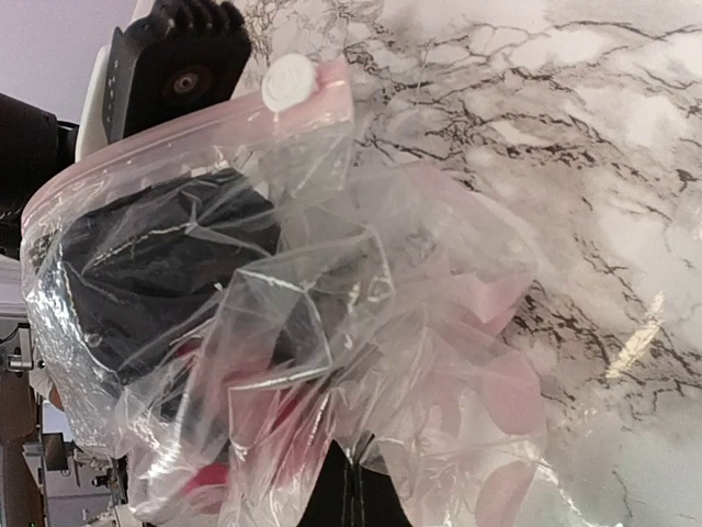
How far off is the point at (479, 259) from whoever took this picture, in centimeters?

11.2 centimeters.

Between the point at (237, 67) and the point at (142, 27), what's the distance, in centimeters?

3.1 centimeters.

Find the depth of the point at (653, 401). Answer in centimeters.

6.9 centimeters.

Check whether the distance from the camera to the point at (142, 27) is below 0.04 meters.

No.

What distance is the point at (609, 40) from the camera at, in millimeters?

78 millimeters.

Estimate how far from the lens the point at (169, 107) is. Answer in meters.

0.092 meters.

